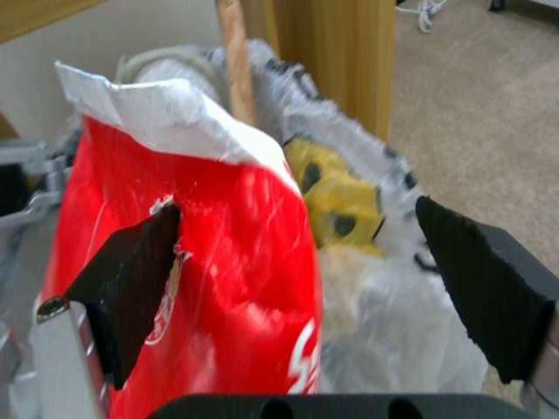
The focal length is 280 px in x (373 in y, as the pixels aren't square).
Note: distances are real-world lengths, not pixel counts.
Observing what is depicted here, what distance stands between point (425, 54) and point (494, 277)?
1050 mm

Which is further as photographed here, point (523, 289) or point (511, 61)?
point (511, 61)

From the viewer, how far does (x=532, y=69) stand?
0.799 m

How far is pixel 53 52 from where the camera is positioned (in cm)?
72.3

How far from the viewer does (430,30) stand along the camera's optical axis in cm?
102.9

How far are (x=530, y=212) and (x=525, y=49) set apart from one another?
531 millimetres

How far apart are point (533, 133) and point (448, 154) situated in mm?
199

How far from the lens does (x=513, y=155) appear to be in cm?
65.1

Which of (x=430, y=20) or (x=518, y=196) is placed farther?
(x=430, y=20)

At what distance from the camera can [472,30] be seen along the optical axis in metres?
0.974

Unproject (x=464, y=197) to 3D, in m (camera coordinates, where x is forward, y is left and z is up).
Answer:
(0.617, -0.408, 0.020)

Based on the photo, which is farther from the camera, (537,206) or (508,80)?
(508,80)

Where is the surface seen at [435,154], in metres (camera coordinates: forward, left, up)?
(0.699, -0.390, 0.103)

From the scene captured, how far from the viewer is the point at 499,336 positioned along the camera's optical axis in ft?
0.268

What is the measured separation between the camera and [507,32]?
923 millimetres

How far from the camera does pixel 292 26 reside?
55.8cm

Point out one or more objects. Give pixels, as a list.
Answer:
- red wrapper [233,279]

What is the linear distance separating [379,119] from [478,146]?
399 mm
